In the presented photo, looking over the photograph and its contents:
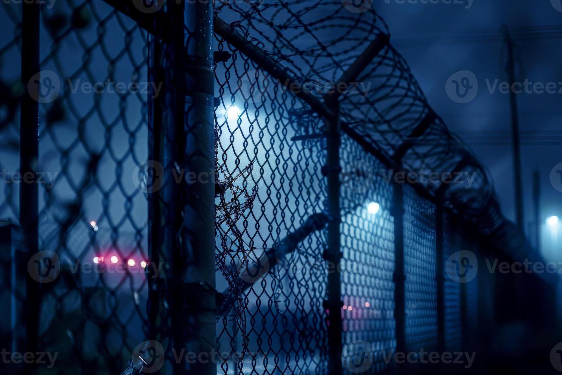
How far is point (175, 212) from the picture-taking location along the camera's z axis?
1.39m

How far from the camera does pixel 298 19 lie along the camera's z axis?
2.35 m

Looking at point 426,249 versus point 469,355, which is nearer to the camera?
point 426,249

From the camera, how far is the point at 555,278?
18091mm

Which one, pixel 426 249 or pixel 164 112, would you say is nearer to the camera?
pixel 164 112

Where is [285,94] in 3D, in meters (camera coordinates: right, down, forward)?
(0.02, -0.44, 2.47)

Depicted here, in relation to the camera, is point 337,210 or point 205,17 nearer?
point 205,17

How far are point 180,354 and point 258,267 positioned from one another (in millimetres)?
696

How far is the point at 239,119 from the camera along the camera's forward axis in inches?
78.8

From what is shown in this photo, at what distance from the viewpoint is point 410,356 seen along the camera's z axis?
13.4ft

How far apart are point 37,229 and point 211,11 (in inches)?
33.3

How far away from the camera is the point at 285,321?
237 centimetres

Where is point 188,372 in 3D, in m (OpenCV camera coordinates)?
(-0.25, 0.49, 1.38)

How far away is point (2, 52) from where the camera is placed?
972mm

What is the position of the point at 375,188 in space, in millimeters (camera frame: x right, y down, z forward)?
(680, 7, 3740)

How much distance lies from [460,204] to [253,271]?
4612 mm

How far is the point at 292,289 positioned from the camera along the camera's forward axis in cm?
246

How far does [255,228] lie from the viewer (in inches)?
80.9

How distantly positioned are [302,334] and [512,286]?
11.6 metres

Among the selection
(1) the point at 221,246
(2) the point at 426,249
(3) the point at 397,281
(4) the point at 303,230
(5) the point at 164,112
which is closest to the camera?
(5) the point at 164,112

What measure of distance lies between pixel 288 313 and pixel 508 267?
944cm

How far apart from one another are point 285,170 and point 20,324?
1.57m

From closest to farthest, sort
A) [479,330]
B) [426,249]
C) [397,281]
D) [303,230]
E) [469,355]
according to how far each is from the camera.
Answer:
1. [303,230]
2. [397,281]
3. [426,249]
4. [469,355]
5. [479,330]
